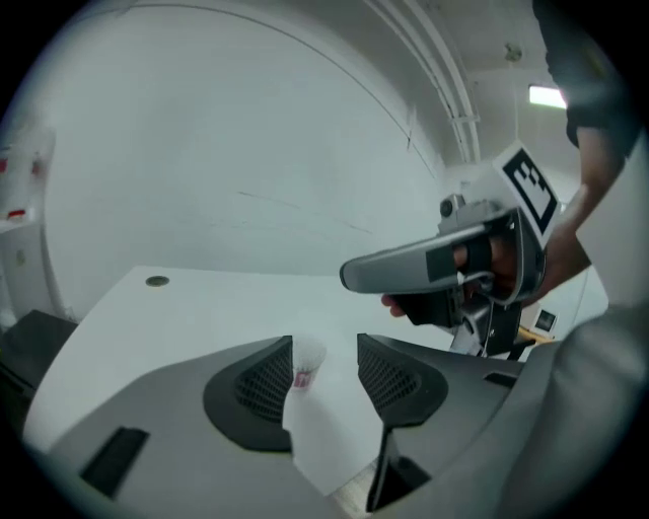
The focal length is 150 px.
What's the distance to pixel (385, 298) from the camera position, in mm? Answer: 139 mm.
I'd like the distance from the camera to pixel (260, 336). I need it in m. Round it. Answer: 0.28 m.
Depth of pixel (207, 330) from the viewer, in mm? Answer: 232 mm.
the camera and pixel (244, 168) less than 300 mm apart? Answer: No.
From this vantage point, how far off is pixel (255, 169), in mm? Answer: 614 mm.
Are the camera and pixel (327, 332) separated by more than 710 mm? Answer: No.
